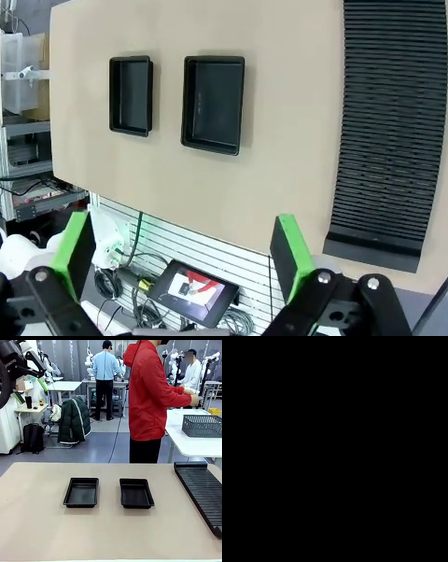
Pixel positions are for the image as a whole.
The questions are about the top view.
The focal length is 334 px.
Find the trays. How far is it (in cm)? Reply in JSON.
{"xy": [213, 104], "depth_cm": 68.9}
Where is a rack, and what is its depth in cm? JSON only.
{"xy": [388, 106], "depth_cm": 45.5}
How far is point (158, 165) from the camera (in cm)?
80.9
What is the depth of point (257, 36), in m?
0.608
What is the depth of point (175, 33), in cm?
73.0
